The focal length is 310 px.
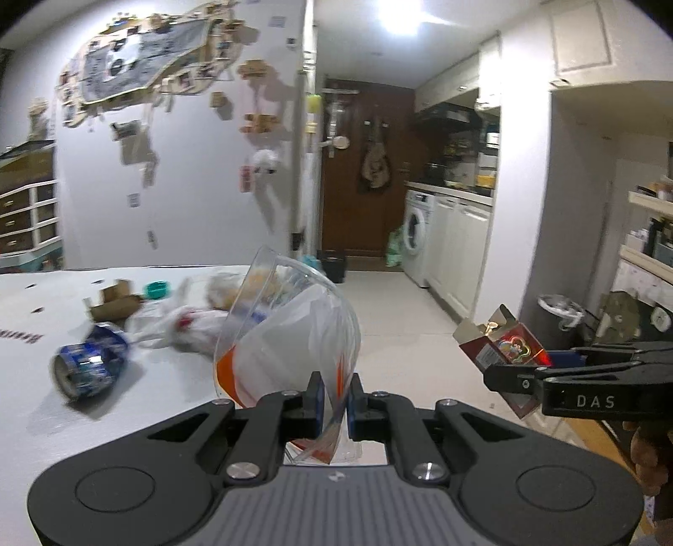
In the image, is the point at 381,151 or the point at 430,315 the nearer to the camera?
the point at 430,315

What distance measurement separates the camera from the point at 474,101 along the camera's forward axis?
1.895 metres

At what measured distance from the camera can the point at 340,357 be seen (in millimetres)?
139

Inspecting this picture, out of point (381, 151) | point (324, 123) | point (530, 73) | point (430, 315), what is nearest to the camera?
point (530, 73)

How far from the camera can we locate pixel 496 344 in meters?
0.203

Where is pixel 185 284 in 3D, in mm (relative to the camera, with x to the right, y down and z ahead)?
(-215, -32, 414)

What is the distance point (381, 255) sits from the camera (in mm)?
3423

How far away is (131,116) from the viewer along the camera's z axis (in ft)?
2.935

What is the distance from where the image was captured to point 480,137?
7.431 ft

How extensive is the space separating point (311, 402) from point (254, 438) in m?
0.032

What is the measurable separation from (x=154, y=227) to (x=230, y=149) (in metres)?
0.448

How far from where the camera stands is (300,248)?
4.206 ft

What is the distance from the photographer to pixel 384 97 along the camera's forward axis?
8.936ft

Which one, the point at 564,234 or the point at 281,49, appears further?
the point at 564,234

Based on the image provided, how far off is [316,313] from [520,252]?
1499 millimetres

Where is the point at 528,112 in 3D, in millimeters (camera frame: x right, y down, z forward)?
(921, -931, 1078)

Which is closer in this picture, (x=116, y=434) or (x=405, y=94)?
(x=116, y=434)

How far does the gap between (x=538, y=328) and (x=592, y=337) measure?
12.68 inches

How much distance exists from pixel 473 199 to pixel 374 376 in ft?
4.039

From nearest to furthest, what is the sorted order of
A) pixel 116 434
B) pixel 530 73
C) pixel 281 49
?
pixel 116 434
pixel 281 49
pixel 530 73

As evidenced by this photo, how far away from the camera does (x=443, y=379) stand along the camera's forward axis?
156.1 centimetres

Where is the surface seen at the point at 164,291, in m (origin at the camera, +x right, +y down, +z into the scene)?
(-0.317, -0.028, 0.520)

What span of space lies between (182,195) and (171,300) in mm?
881
